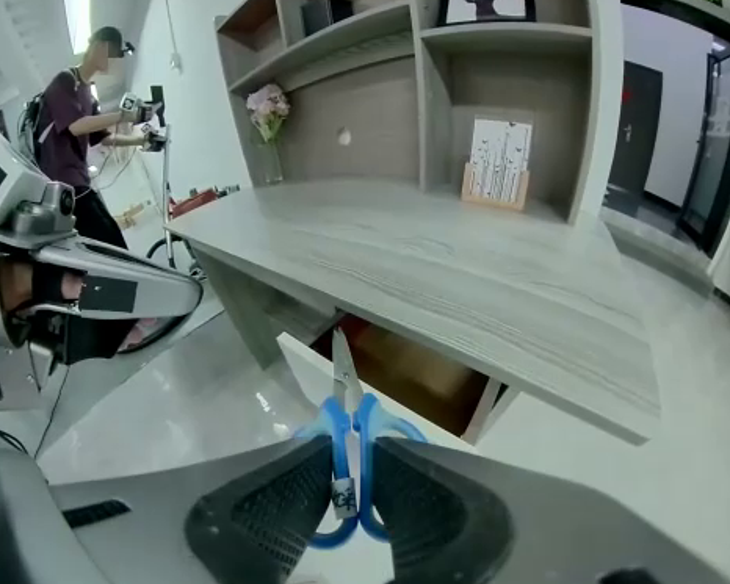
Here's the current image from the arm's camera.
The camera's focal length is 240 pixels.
Find the grey wooden desk and give the pixel.
Answer:
x=472, y=276
between the open drawer @ x=409, y=370 and point x=451, y=115 which is further from camera
Answer:
point x=451, y=115
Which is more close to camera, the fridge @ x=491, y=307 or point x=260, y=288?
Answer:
I can't find the fridge in this picture.
